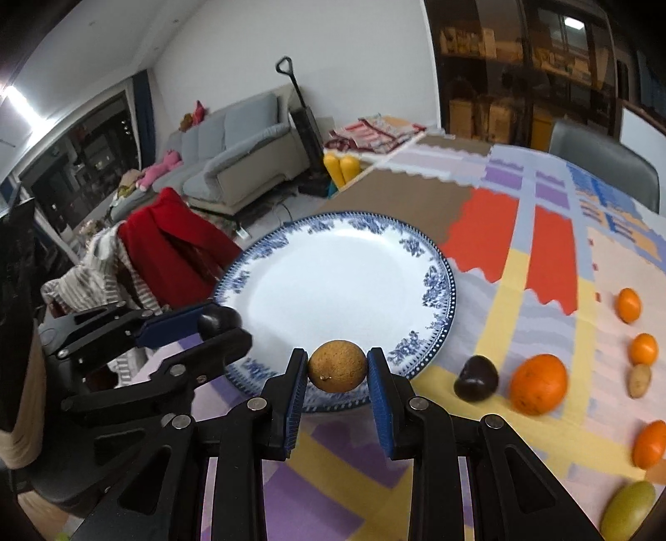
[request] which one closer to camera, the point at column 246, row 93 or the point at column 518, row 386?
[reply] point at column 518, row 386
[request] Say the depth of the point at column 226, row 139. (in meters)
[reply] 2.04
[request] Depth to the point at column 314, row 415, please. (in meters)
[reply] 0.16
[request] So is the point at column 244, row 224 further from the camera than 3 metres, would you say?
[reply] no
[request] What's the camera depth reading for the point at column 432, row 269? (in meters)
[reply] 0.21
[request] How far from the camera would you say the point at column 203, row 138 is? (in meters)
[reply] 2.29
[request] How far is the point at column 432, row 269 from the point at column 314, row 415? (in meters)
[reply] 0.15
